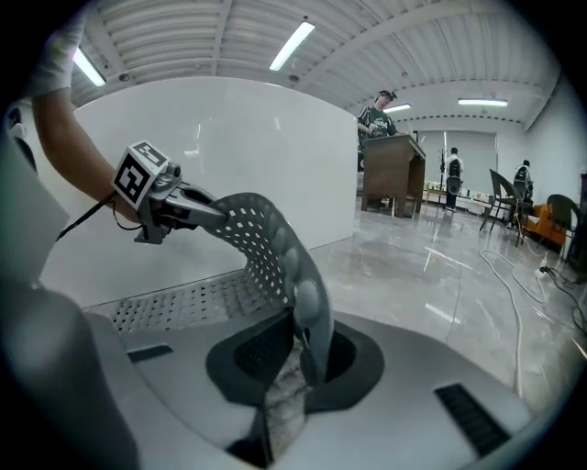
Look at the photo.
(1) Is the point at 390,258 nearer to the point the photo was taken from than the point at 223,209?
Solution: No
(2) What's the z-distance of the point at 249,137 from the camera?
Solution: Approximately 318 mm
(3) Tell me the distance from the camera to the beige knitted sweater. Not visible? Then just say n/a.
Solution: n/a
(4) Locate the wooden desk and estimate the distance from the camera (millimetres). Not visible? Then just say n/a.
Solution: 390,174, 1094 mm
